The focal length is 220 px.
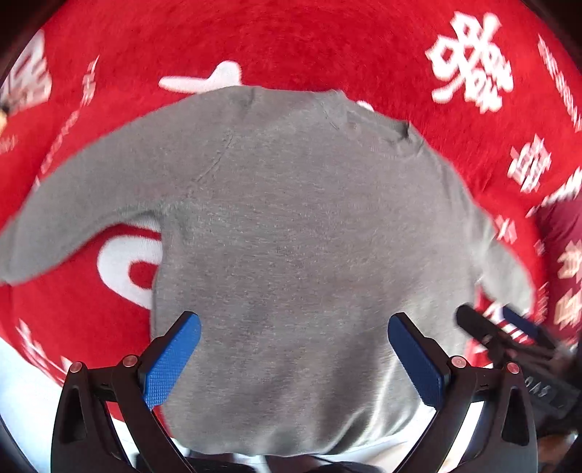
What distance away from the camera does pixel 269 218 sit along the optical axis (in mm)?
206

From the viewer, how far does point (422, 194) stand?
10.59 inches

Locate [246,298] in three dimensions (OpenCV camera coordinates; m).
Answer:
(-0.038, 0.044, 0.185)

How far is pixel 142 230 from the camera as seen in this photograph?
177mm

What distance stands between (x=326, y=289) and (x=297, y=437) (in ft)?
0.499

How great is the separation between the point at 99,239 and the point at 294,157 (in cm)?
22.3

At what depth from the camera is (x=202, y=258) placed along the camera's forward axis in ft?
0.606

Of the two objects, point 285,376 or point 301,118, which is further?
point 301,118

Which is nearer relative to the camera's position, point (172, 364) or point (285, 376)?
point (172, 364)

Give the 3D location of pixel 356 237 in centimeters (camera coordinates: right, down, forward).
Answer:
(6.7, -1.0, 22.6)

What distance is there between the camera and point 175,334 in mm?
82

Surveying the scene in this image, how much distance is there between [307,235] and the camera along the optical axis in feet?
0.700

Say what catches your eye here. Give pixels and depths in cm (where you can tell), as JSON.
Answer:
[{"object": "red blanket", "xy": [291, 44]}, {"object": "small grey sweater", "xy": [291, 237], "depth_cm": 20.9}]

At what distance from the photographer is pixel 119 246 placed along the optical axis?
16.8 cm

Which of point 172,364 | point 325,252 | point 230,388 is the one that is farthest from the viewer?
point 325,252

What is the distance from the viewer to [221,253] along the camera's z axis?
190 millimetres

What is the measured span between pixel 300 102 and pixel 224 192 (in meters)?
0.152

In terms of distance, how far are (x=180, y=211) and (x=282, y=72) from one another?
8.31 inches
